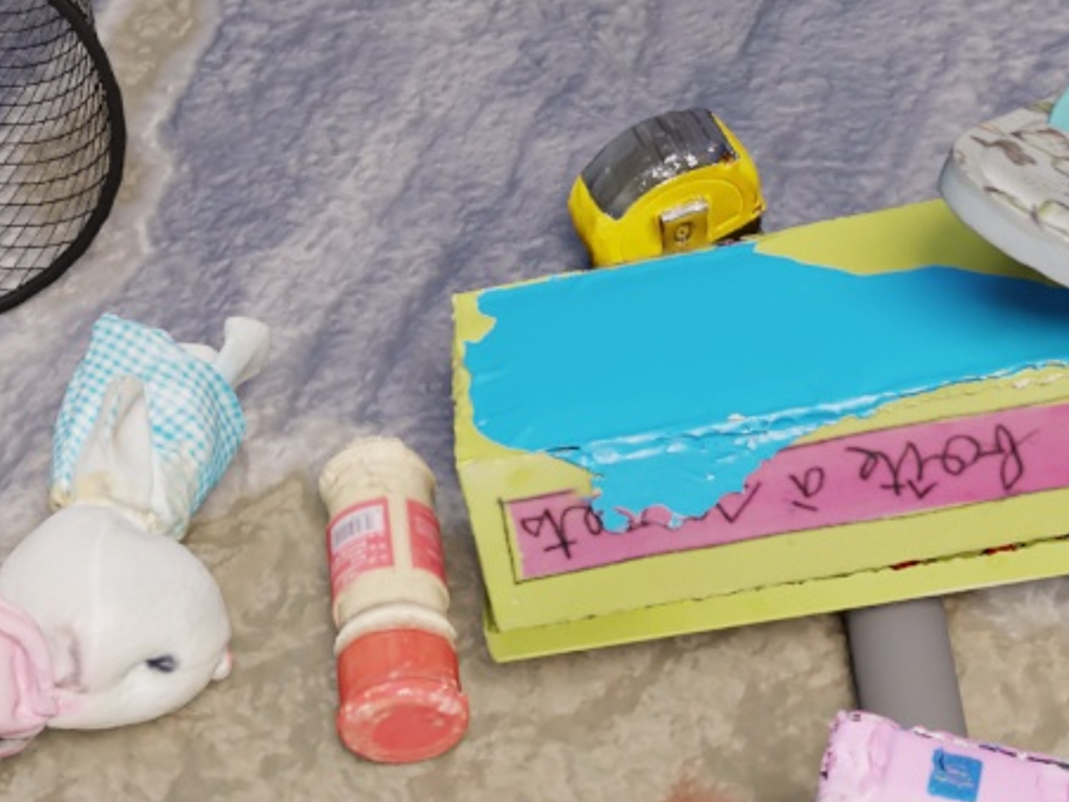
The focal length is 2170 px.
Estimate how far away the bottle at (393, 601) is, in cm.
70.5
